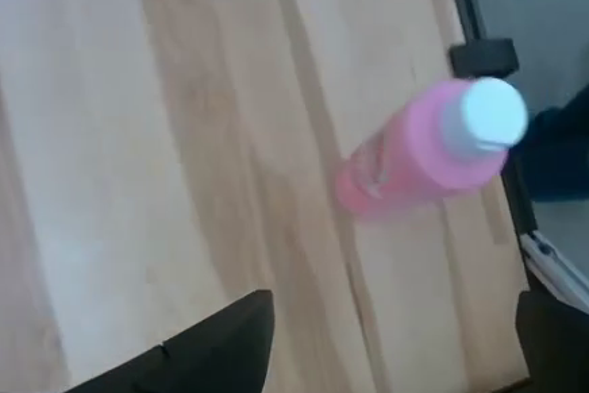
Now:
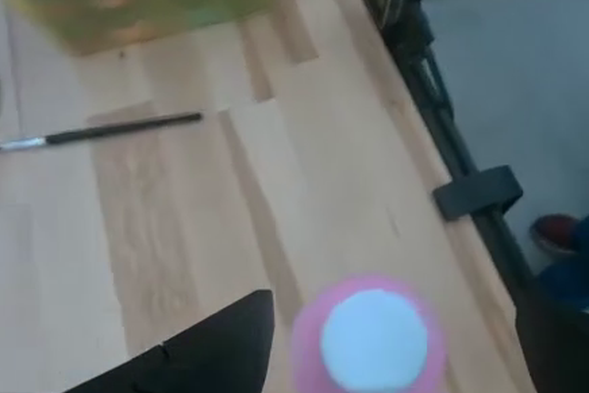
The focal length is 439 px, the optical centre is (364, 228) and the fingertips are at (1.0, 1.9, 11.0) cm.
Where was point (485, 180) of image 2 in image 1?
[493, 48]
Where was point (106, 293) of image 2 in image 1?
[149, 83]
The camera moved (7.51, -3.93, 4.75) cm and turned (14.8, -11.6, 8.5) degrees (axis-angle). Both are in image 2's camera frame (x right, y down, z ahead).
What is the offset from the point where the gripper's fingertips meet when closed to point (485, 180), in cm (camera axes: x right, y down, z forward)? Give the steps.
Match in image 1: (493, 48)
Lens distortion: small
With the camera's turn undone = (493, 48) rotated by (-14.8, 11.6, -8.5) degrees = (562, 139)
Disparity in x = 562 − 485 = 77 px
Pixels from centre = 562 − 364 = 198 px
Depth = (focal length × move right − pixels from centre × move ahead) ÷ disparity = (439 × 7.51 − 198 × 4.75) ÷ 77 = (3296.89 − 940.5) ÷ 77 = 2356.39 ÷ 77 = 30.6 cm
Right of the camera = (x − centre x) × depth ÷ focal length = (485 − 364) × 30.6 ÷ 439 = 8.4 cm
Down from the camera = (y − centre y) × depth ÷ focal length = (180 − 228) × 30.6 ÷ 439 = -3.3 cm
From the fingertips = (right, down, depth) − fingertips = (8.4, -3.3, 30.6) − (1.0, 1.9, 11.0) = (7.4, -5.2, 19.6) cm
Between the fingers? no
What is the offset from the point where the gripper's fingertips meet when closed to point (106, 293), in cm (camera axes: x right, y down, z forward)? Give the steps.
Match in image 1: (149, 83)
Lens distortion: small
With the camera's turn undone = (149, 83) rotated by (-14.8, 11.6, -8.5) degrees = (248, 230)
Disparity in x = 248 − 106 = 142 px
Pixels from centre = 248 − 364 = -116 px
Depth = (focal length × move right − pixels from centre × move ahead) ÷ disparity = (439 × 7.51 − (-116) × 4.75) ÷ 142 = (3296.89 − (-551)) ÷ 142 = 3847.89 ÷ 142 = 27.1 cm
Right of the camera ≈ -16.1 cm
Down from the camera ≈ 4.1 cm
From the fingertips = (right, down, depth) − fingertips = (-16.1, 4.1, 27.1) − (1.0, 1.9, 11.0) = (-17.1, 2.2, 16.1) cm
Between the fingers? no
